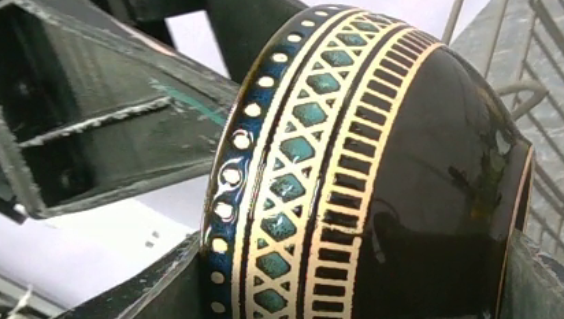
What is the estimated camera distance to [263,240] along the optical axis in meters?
0.12

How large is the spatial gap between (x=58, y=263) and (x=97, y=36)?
0.68m

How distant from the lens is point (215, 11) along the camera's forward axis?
0.881 ft

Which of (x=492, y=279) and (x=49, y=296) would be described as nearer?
(x=492, y=279)

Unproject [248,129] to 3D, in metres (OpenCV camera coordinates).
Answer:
(-0.006, -0.006, 0.122)

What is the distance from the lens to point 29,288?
789 millimetres

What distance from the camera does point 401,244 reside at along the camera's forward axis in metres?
0.12

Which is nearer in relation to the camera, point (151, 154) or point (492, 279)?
point (492, 279)

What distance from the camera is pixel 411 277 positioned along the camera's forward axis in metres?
0.12

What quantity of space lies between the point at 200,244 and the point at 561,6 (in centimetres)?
57.0

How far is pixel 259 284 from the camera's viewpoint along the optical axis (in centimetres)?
11.8

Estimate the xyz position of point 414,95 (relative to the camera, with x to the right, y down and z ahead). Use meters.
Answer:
(0.028, -0.014, 0.123)

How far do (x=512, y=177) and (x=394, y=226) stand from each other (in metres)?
0.04

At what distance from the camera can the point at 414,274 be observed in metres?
0.12

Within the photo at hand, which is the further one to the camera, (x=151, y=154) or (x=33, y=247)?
(x=33, y=247)

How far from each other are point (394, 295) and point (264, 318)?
0.03m

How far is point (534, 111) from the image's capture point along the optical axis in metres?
0.57
